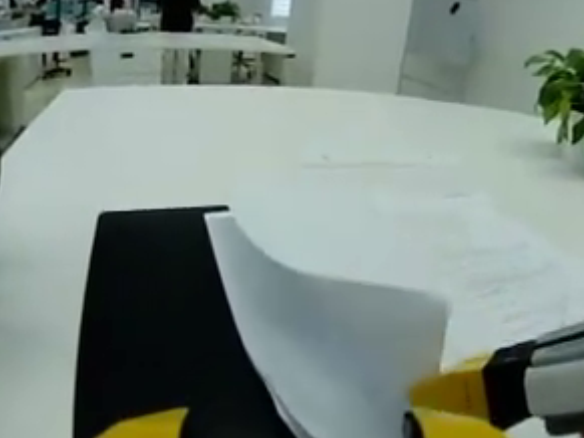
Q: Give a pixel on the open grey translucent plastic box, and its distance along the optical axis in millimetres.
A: No open grey translucent plastic box in view, so I can't say.
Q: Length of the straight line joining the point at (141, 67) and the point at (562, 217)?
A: They're about 2173 mm apart.
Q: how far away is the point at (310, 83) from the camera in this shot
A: Its depth is about 2873 mm.
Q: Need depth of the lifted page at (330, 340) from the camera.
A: 275 mm from the camera.
